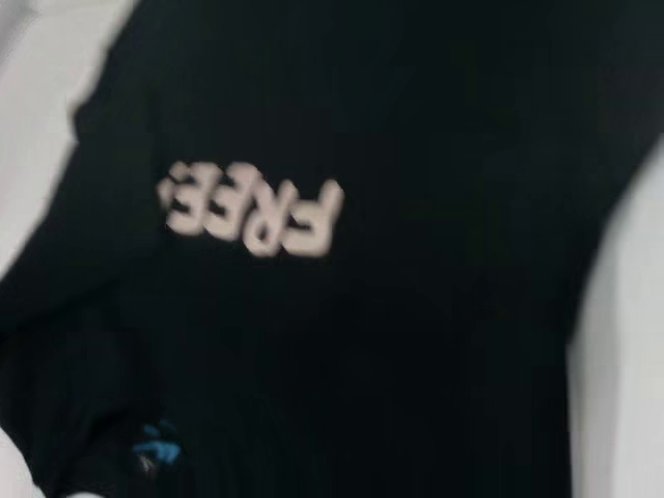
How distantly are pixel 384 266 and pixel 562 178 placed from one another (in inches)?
4.07

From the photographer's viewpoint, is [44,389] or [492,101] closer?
[492,101]

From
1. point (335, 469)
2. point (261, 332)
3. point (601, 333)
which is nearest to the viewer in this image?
point (601, 333)

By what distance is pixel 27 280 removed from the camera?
547mm

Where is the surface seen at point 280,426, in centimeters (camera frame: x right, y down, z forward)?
(-3.2, 9.9, 35.3)

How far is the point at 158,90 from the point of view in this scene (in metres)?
0.546

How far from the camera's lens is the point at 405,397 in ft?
1.039

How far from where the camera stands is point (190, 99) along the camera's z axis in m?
0.516

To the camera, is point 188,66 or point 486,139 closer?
point 486,139

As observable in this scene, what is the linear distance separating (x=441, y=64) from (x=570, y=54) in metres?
0.076

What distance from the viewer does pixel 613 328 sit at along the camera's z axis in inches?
10.77

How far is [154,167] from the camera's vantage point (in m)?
0.509

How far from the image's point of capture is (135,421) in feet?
1.370

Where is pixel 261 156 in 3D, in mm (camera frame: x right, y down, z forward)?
(-53, -67, 443)

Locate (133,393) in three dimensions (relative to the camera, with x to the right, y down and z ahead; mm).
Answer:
(-138, 97, 428)

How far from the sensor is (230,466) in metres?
0.363

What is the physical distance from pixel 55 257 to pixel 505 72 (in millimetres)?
394

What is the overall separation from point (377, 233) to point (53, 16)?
57.5 cm

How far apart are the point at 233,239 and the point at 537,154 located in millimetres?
207

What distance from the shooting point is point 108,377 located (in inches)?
17.64

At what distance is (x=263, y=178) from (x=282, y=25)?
0.436ft

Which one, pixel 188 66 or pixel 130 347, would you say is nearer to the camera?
pixel 130 347

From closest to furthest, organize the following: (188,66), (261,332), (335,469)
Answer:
(335,469) → (261,332) → (188,66)
